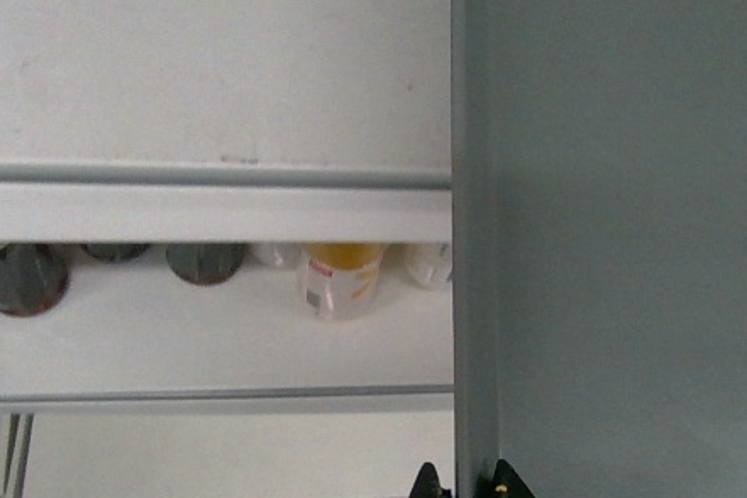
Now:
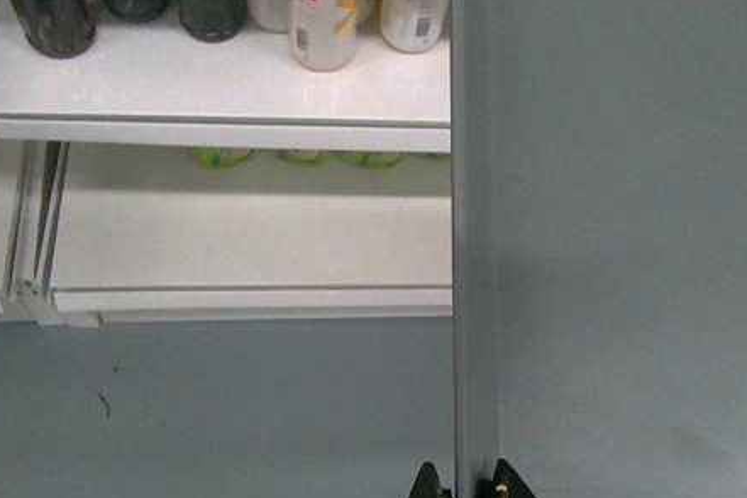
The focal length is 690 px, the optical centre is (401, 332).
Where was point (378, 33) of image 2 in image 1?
[402, 268]
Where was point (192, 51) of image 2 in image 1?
[182, 296]
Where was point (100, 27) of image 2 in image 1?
[74, 271]
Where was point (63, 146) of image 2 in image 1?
hidden
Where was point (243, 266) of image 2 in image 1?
[243, 481]
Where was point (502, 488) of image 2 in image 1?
on the gripper
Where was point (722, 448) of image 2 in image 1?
moved
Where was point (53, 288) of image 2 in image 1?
out of view
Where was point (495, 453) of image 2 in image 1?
on the gripper
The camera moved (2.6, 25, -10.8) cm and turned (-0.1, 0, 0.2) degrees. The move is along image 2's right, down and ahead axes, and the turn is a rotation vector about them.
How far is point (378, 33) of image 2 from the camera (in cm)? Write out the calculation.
In image 1: (402, 268)
Lens distortion: small
Corrected for the turn = (402, 268) rotated by (0.1, 0, -0.2) degrees = (402, 267)
Shift in y = 267 - 33 = 234 px
Pixels from centre = 267 - 332 = -65 px
Depth = (focal length * move down - pixels from centre * move ahead) / shift = (690 * 25 - (-65) * (-10.8)) / 234 = (17250 - 702) / 234 = 16548 / 234 = 70.7 cm
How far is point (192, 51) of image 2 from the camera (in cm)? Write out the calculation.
In image 1: (182, 296)
Lens distortion: small
Corrected for the turn = (182, 296) rotated by (0.1, 0, -0.2) degrees = (182, 296)
Shift in y = 296 - 51 = 245 px
Pixels from centre = 296 - 332 = -36 px
Depth = (focal length * move down - pixels from centre * move ahead) / shift = (690 * 25 - (-36) * (-10.8)) / 245 = (17250 - 388.8) / 245 = 16861.2 / 245 = 68.8 cm
